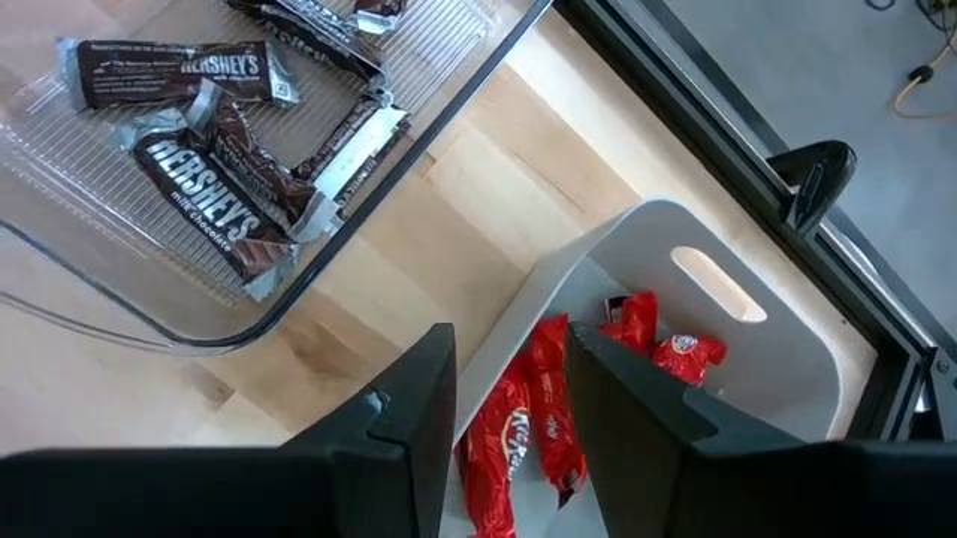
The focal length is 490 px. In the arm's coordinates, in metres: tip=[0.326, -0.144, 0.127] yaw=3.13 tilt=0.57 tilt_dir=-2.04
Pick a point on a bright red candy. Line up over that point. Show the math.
Bright red candy: at (494, 446)
Where the gripper would land: (422, 343)
Gap right in the picture ≈ 0.031 m
Gap up in the picture ≈ -0.046 m
Picture right, in the arm's axes = (cos(yaw), sin(yaw)) = (cos(3.13), sin(3.13)) = (-1.000, 0.012)
Picture up, in the arm's axes = (-sin(yaw), cos(yaw)) = (-0.012, -1.000)
Move = gap right × picture right + gap up × picture up = 0.031 × (-1.000, 0.012) + (-0.046) × (-0.012, -1.000) = (-0.030, 0.046) m
Target = tip + move = (0.326, -0.144) + (-0.030, 0.046) = (0.296, -0.098) m
Length of the move = √((-0.030)² + 0.046²) = 0.055 m
Lined up already (within 0.02 m)? 0.055 ≥ 0.02, so no
